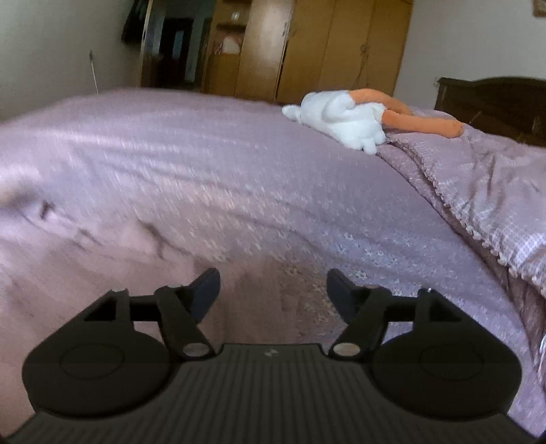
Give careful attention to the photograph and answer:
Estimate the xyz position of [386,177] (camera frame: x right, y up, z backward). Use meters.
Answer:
(0.280, 0.089, -0.589)

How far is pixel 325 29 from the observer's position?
2016mm

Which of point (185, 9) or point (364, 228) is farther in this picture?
point (185, 9)

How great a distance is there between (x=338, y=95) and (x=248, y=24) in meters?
2.017

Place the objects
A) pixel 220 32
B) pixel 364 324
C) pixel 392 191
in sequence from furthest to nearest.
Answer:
pixel 220 32, pixel 392 191, pixel 364 324

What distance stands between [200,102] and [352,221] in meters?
0.908

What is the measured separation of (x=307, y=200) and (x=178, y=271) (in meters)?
0.229

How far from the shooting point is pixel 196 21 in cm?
250.9

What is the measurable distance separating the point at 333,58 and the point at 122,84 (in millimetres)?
2383

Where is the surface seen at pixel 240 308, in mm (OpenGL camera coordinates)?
(-27, -75, -193)

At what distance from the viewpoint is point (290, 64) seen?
2.205 meters

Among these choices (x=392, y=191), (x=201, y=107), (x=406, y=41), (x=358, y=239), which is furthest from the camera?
(x=406, y=41)

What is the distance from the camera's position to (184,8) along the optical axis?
2.402 meters

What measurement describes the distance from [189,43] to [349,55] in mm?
2009

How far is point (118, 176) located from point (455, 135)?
994 millimetres

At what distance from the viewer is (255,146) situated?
22.53 inches

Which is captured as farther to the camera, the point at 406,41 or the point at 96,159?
the point at 406,41

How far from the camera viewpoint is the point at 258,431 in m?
0.033

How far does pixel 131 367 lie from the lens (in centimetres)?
4.4

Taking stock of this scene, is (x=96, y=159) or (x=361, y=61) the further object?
(x=361, y=61)

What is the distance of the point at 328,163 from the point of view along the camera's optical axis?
0.576 m

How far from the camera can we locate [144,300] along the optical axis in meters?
0.079

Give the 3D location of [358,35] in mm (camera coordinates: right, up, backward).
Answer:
(858, 1802, -2036)
